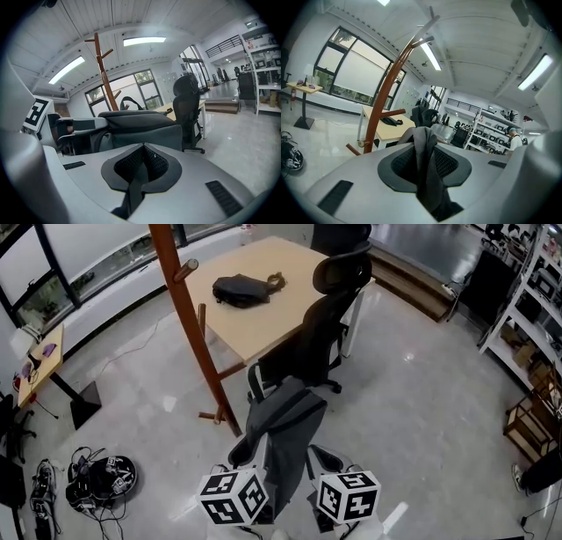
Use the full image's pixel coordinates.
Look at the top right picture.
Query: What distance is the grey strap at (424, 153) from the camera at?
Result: The camera's distance to the grey strap at (424, 153) comes out to 0.10 m.
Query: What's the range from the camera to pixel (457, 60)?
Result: Pixel (457, 60) lies at roughly 1.42 m from the camera.
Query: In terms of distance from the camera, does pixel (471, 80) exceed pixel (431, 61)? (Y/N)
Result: Y
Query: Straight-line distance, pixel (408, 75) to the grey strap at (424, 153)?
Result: The grey strap at (424, 153) lies at a distance from pixel (408, 75) of about 3.43 m.
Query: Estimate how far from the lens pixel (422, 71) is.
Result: The estimated depth of pixel (422, 71) from the camera is 2.96 m.
